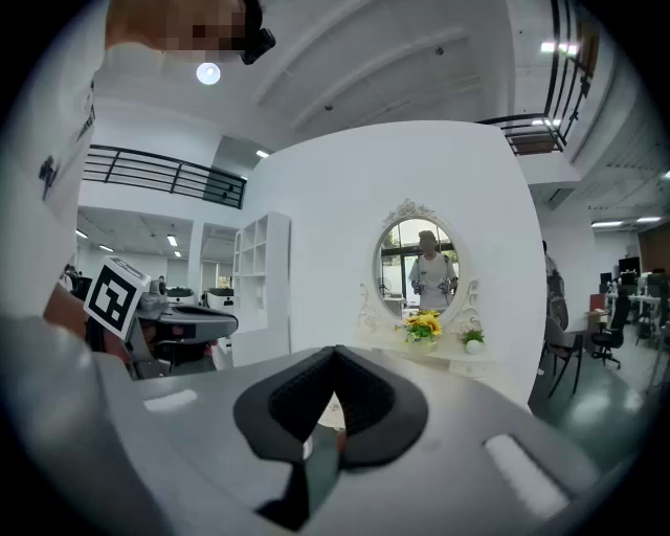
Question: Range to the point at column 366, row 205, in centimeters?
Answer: 101.9 cm, roughly.

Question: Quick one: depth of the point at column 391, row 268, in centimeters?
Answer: Estimated at 88.3 cm.

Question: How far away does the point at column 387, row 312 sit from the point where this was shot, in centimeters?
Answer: 84.0 cm or so.

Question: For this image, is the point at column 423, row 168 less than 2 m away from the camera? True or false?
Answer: true

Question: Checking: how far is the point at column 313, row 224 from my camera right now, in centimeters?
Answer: Depth: 141.3 cm.

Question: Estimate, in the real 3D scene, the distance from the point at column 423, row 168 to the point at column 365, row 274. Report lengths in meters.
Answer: The distance is about 0.740 m.

